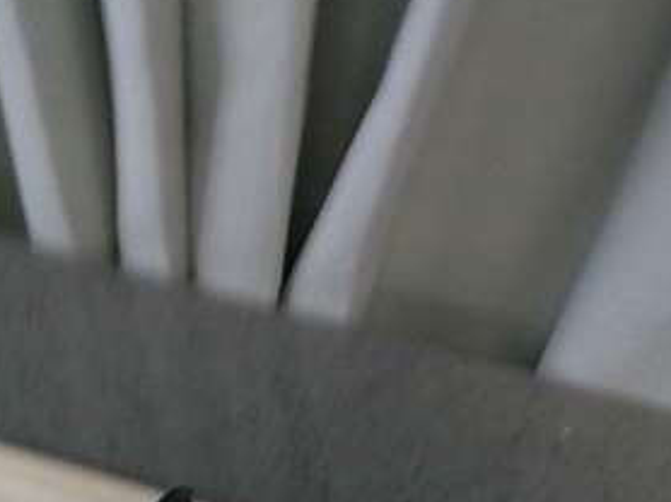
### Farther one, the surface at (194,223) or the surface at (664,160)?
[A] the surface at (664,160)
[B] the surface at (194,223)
B

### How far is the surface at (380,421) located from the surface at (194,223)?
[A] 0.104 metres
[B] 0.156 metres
A

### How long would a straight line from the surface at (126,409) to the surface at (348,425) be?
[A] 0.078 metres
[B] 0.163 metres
A

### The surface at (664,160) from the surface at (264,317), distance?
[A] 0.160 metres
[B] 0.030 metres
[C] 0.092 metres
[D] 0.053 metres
A

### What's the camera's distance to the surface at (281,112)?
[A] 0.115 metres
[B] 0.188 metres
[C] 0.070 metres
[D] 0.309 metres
D

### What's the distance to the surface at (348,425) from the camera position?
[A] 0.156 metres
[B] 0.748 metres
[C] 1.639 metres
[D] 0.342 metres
D

